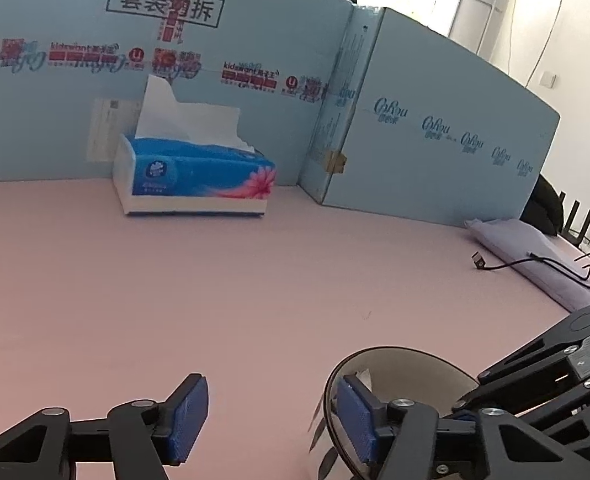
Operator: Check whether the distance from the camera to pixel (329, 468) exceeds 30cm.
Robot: no
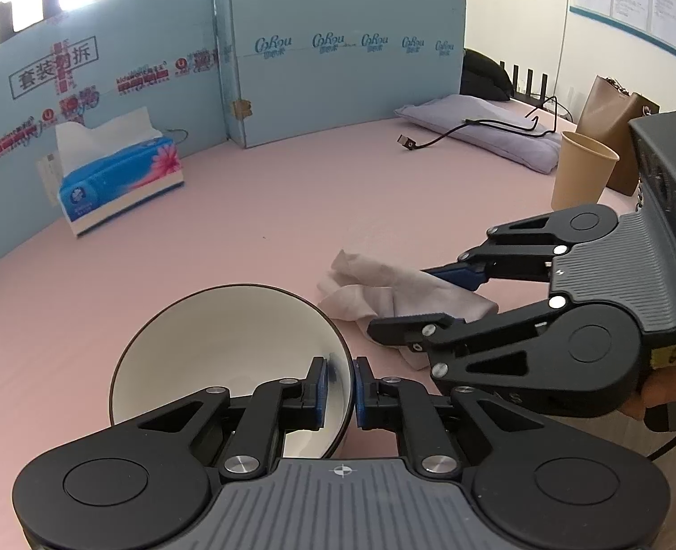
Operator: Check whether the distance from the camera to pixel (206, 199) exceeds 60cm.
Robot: no
